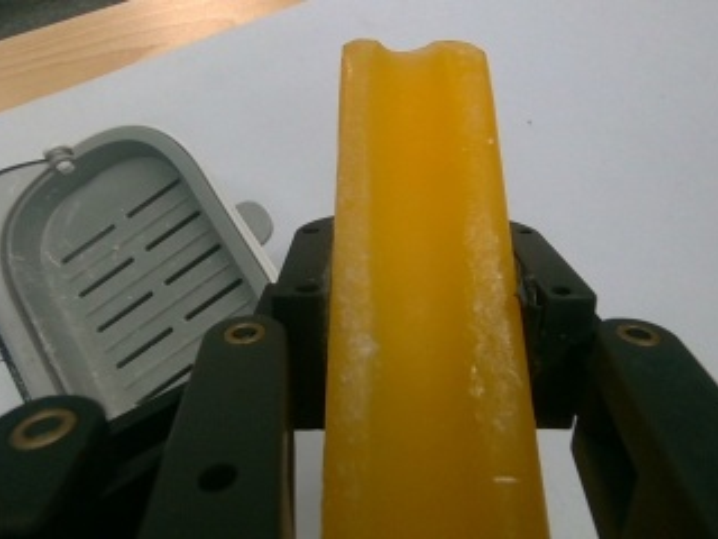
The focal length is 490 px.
Q: In the actual world, the yellow-orange block near (422, 279) is how far from pixel (710, 178) in m? Just the number.
A: 0.267
Q: What's the camera depth reading for the yellow-orange block near (422, 279) in m? Just the number.
A: 0.082
Q: Does pixel (472, 162) appear closer to the camera than the grey slotted lid near (113, 270) in this picture? Yes or no?
A: Yes
